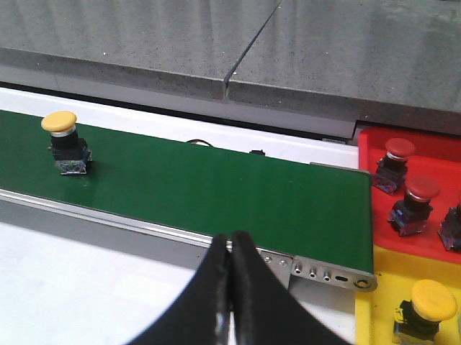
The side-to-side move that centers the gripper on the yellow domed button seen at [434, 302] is 0.18 meters to the right.
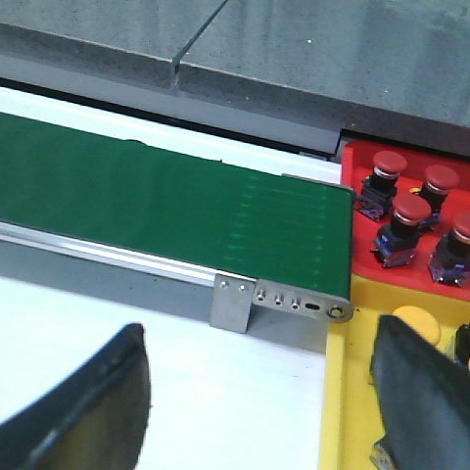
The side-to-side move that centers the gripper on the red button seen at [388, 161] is 0.14 meters to the right.
